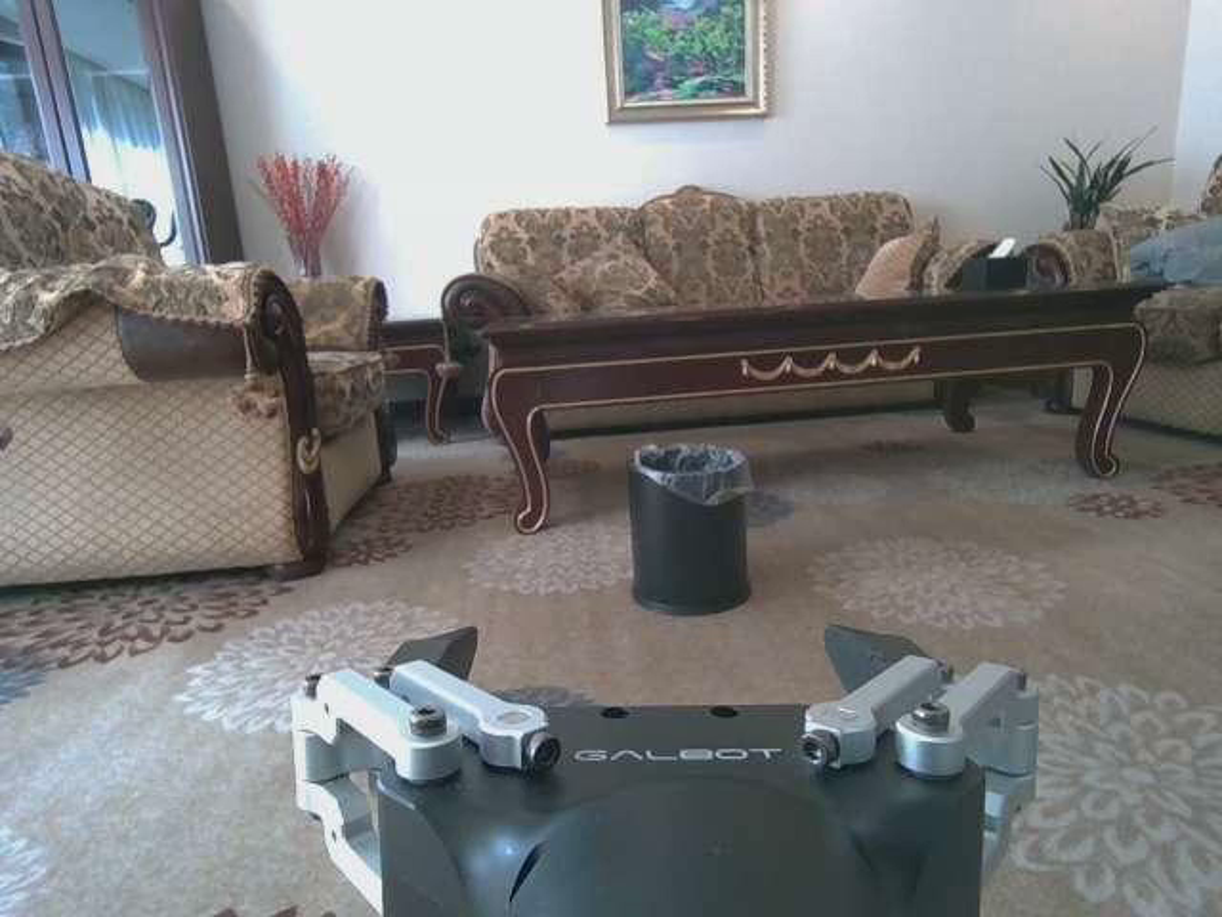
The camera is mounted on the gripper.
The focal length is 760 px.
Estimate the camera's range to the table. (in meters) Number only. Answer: 1.85
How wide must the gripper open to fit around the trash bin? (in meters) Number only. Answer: 0.21
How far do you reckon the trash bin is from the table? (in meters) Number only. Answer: 0.76
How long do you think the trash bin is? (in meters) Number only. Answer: 0.32
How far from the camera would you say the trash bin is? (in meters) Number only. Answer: 1.31
